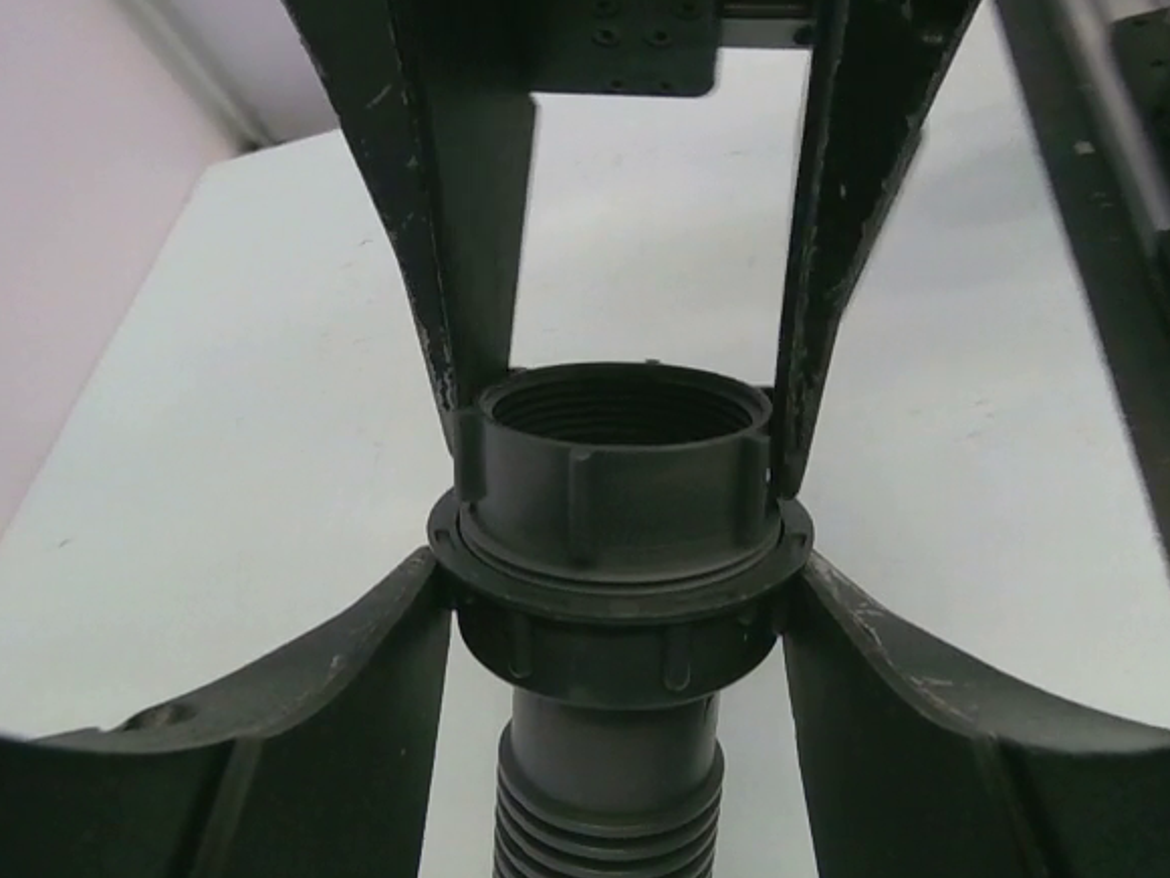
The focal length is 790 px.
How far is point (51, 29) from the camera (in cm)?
62.6
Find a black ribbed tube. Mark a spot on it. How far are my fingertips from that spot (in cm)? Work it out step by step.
Where the fingertips would meet: pixel (620, 552), depth ≈ 14.9 cm
Black ribbed tube: pixel (608, 794), depth ≈ 14.0 cm
Ahead = object depth − fingertip depth = 14.0 − 14.9 = -0.9 cm
Right of the fingertips ≈ -0.2 cm
Down from the fingertips ≈ 4.2 cm
Distance = √(ahead² + right² + down²) = √((-0.9)² + (-0.2)² + 4.2²) = 4.3 cm
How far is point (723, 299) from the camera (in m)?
0.460
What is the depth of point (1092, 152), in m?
0.434
